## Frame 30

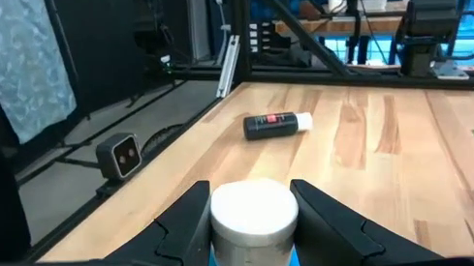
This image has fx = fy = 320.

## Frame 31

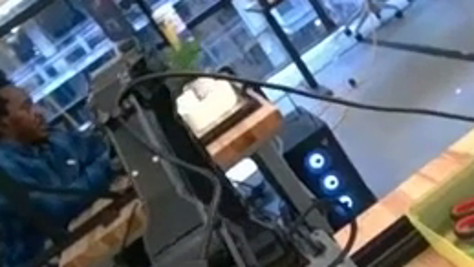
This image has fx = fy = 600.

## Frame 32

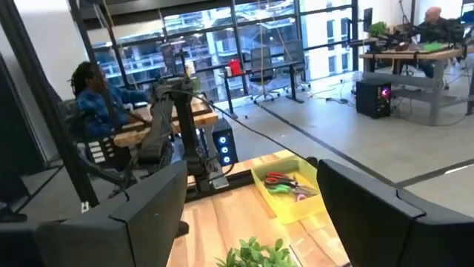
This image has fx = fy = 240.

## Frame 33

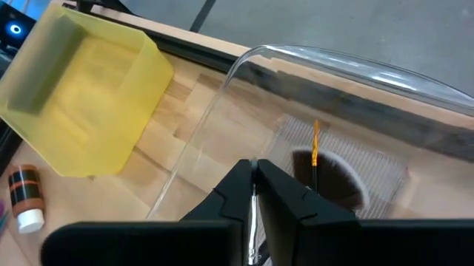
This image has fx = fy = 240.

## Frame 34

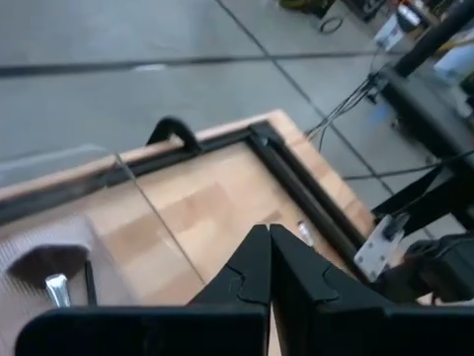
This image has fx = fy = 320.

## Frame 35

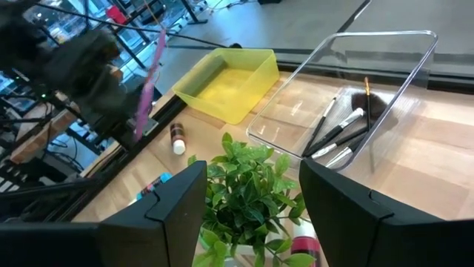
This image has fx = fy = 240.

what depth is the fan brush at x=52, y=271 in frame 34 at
1.0 feet

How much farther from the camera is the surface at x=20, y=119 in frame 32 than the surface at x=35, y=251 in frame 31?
4.5 feet

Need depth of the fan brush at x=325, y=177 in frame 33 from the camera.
0.7 feet

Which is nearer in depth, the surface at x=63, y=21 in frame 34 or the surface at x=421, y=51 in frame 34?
the surface at x=421, y=51 in frame 34

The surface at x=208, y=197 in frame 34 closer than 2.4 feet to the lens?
yes

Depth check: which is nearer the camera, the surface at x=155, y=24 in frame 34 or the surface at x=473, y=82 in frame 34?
the surface at x=473, y=82 in frame 34

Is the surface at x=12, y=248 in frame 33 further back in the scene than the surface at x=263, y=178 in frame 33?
yes

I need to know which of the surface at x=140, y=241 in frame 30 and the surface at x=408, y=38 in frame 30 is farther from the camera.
the surface at x=408, y=38 in frame 30

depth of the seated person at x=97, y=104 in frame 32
6.1 feet

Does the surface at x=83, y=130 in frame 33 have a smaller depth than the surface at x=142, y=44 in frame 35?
yes

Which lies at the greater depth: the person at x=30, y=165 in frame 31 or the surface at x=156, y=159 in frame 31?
the person at x=30, y=165 in frame 31

